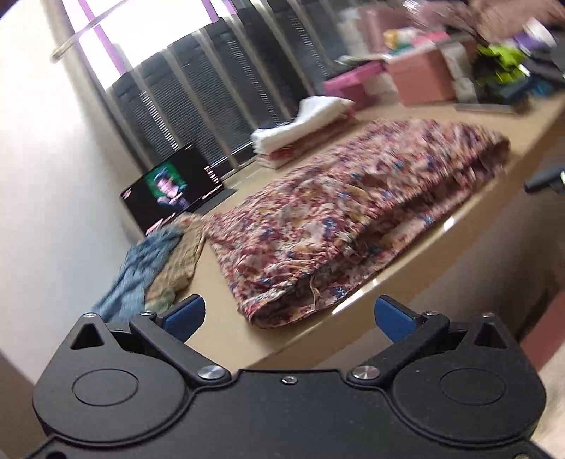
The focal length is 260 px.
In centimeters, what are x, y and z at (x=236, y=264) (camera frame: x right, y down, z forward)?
(-5.5, 3.3, 26.8)

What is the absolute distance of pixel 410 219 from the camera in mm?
220

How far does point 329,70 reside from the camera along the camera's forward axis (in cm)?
88.8

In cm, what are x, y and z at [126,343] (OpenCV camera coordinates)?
(-6.0, 4.1, 7.7)

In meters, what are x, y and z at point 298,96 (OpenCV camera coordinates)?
(0.034, -0.525, 0.925)

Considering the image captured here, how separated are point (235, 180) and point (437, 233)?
2.243 feet

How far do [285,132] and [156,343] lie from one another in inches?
23.81

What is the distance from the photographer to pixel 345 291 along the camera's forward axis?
0.661 feet

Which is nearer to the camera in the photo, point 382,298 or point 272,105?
point 382,298

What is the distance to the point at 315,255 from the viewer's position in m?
0.223

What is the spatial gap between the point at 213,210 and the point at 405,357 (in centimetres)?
61.8

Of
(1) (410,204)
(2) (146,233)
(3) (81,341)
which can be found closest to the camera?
(3) (81,341)

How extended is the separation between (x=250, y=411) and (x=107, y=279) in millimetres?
585

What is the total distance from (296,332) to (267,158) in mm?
519

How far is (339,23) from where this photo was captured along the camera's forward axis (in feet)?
2.569

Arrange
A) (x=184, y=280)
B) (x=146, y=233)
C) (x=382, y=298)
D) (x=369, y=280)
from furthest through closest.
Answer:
(x=146, y=233) → (x=184, y=280) → (x=369, y=280) → (x=382, y=298)

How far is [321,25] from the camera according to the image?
80.1 cm

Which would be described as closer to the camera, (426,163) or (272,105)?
(426,163)

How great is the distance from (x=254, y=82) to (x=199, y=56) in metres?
0.232

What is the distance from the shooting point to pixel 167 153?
0.861m

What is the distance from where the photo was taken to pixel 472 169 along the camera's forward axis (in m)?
0.223

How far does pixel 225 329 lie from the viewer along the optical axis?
0.780 ft

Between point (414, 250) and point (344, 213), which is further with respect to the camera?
point (344, 213)
